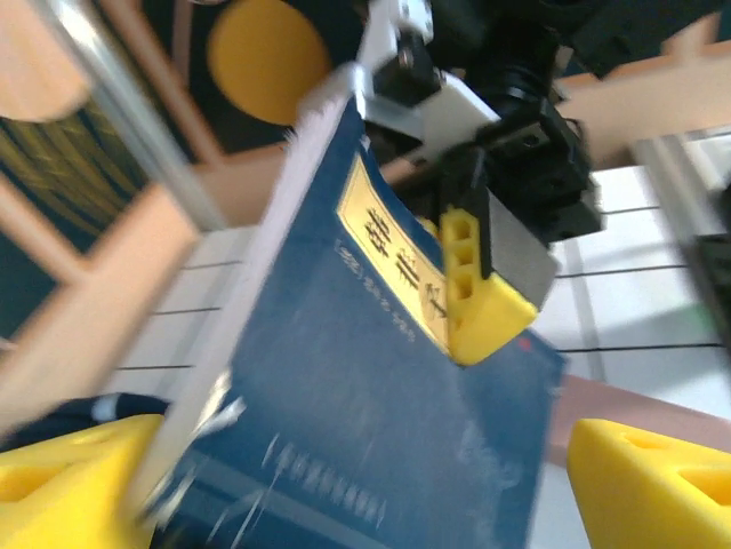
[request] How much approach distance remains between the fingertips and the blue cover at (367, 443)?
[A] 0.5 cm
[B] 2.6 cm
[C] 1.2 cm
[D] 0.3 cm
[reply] B
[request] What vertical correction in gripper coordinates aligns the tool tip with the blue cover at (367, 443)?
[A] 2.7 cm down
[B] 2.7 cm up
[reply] A
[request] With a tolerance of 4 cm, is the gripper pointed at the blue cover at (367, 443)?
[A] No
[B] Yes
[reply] B
